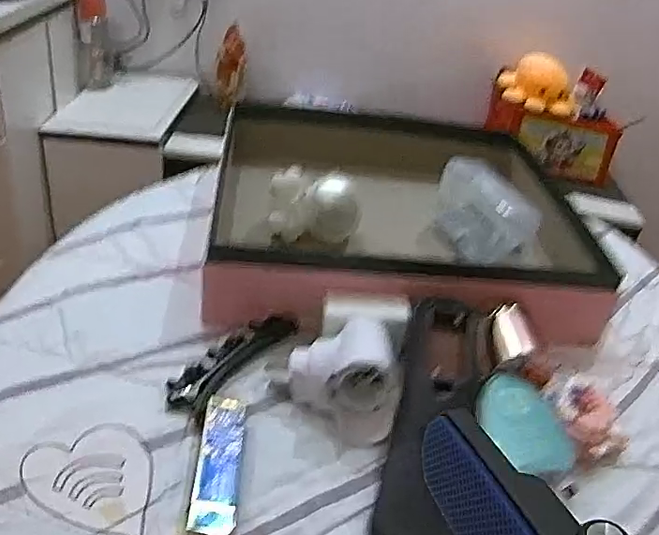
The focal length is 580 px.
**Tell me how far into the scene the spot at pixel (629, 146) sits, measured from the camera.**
Around 157.3 centimetres

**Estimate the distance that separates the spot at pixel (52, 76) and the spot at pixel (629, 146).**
Around 163.0 centimetres

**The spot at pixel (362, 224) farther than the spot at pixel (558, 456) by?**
Around 19.4 centimetres

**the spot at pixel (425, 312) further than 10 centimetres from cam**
Yes

